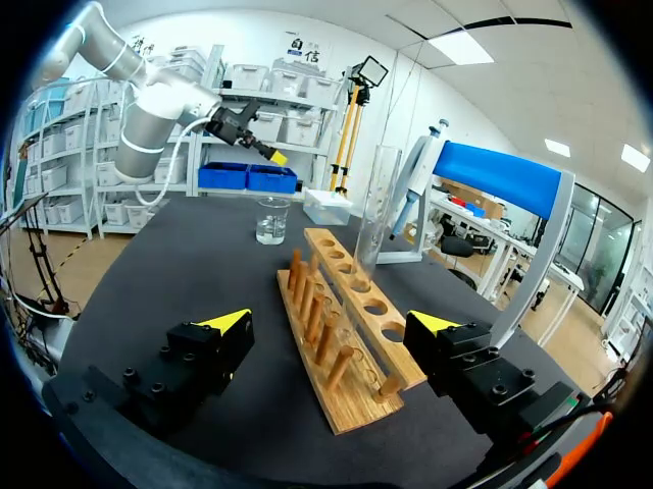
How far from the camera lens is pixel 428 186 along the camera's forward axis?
0.39m

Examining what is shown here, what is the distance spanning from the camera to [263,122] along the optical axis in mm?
1441

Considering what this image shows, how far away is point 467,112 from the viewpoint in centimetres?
274.8

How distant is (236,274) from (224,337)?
25.4 centimetres

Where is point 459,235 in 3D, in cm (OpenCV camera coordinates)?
(195.2, -4.0, 285.5)

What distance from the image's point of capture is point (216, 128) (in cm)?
35.5

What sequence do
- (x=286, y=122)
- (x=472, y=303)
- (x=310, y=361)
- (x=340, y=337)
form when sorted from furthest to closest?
(x=286, y=122)
(x=472, y=303)
(x=340, y=337)
(x=310, y=361)

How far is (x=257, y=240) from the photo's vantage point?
423mm

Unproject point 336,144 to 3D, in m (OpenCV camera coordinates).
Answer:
(0.046, -0.848, 1.807)

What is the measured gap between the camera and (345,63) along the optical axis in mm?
1890

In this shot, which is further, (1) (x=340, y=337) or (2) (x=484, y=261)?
(2) (x=484, y=261)

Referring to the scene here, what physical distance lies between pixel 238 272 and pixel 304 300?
0.15 meters

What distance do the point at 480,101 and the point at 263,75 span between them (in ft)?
11.38

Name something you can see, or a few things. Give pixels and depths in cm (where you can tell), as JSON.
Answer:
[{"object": "wooden rack", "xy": [342, 337], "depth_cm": 21.4}, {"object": "clear test tube", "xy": [378, 214]}]

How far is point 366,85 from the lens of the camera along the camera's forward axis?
1494mm

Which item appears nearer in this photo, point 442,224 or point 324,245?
point 324,245

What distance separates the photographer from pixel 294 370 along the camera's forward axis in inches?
7.19

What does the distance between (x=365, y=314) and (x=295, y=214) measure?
19.33 inches
